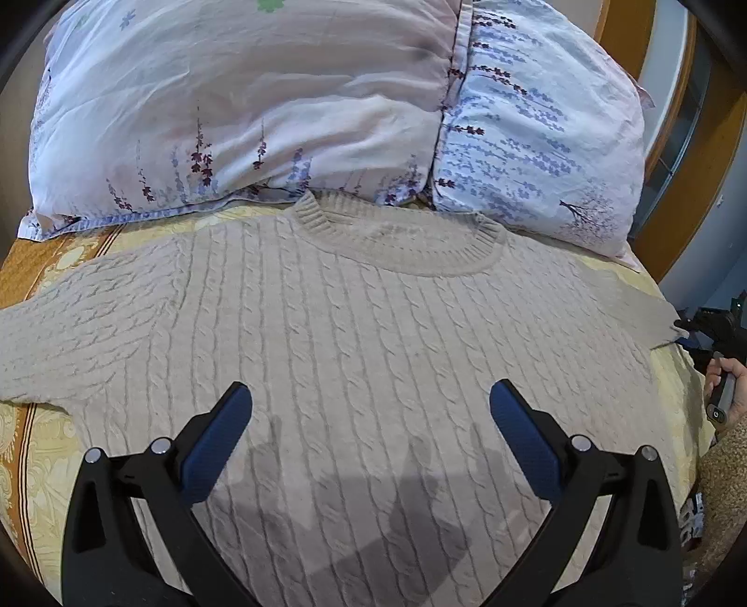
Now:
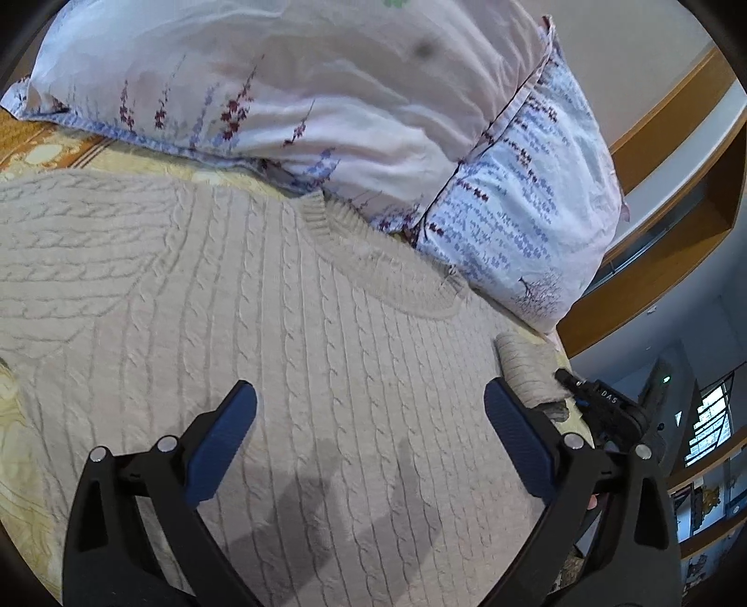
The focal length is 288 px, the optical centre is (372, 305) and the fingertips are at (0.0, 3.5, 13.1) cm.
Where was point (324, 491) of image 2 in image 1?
[340, 480]
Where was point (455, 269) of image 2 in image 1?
[482, 216]
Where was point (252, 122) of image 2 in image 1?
[219, 162]
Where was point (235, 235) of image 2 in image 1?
[233, 259]
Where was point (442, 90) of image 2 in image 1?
[376, 50]
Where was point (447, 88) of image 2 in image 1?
[378, 46]
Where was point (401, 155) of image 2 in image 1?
[368, 126]
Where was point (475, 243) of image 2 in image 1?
[491, 181]
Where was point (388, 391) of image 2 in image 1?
[415, 362]
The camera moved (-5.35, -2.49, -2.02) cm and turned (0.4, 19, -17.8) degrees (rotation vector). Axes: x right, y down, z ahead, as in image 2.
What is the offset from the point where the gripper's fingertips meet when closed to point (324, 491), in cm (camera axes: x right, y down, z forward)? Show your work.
Match in image 1: (340, 480)
Lens distortion: significant, but it mostly cancels in the depth
Without the rotation = (340, 480) rotated by (-0.4, -19, 17.8) degrees = (174, 470)
Shift in x = 174 − 324 = -150 px
Pixels from centre = 174 − 372 = -198 px
Depth = (focal length × move right − pixels from centre × move ahead) / shift = (288 × (-5.35) − (-198) × (-2.02)) / (-150) = (-1540.8 − 399.96) / (-150) = -1940.76 / (-150) = 12.9 cm
Right of the camera ≈ -2.6 cm
Down from the camera ≈ 10.0 cm
From the fingertips = (right, down, depth) − fingertips = (-2.6, 10.0, 12.9) − (0.0, 3.5, 13.1) = (-2.6, 6.5, -0.2) cm
Between the fingers? no
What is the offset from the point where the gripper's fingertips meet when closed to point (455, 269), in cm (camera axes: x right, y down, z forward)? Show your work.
Match in image 1: (482, 216)
Lens distortion: too large to triangulate
Estimated depth ≈ 32.2 cm
Right of the camera ≈ 9.7 cm
Down from the camera ≈ -4.1 cm
From the fingertips = (right, down, depth) − fingertips = (9.7, -4.1, 32.2) − (0.0, 3.5, 13.1) = (9.7, -7.6, 19.1) cm
Between the fingers? no
